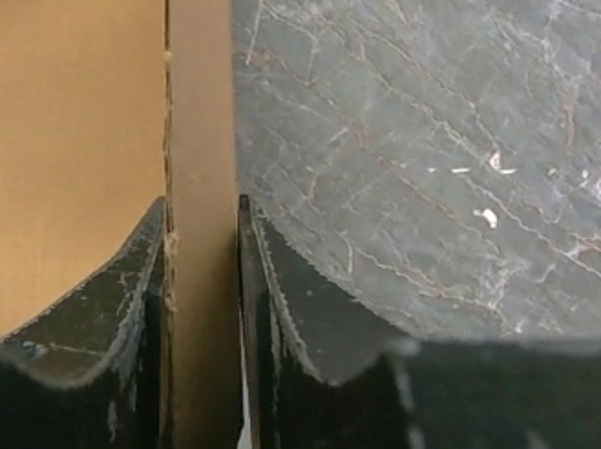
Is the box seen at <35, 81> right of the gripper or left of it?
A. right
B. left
B
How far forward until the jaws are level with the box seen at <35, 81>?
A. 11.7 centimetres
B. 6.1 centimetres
A
